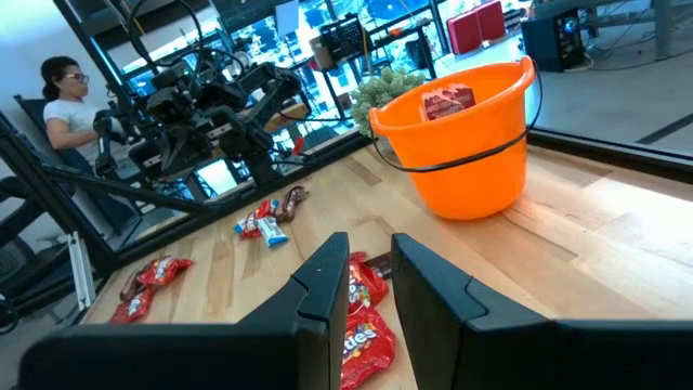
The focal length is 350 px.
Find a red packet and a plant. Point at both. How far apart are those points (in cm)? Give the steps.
Red packet: at (369, 337), depth: about 29.6 cm
Plant: at (376, 92), depth: about 59.8 cm
Offset in the image plane: about 29.4 cm
Depth offset = 59.8 - 29.6 = 30.2 cm
Distance = sqrt(offset in the image plane^2 + depth offset^2) = sqrt(29.4^2 + 30.2^2) = 42.1 cm
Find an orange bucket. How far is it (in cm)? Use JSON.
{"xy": [468, 191], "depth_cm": 35.4}
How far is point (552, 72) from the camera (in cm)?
343.4
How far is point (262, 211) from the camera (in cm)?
60.7
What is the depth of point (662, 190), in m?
0.317
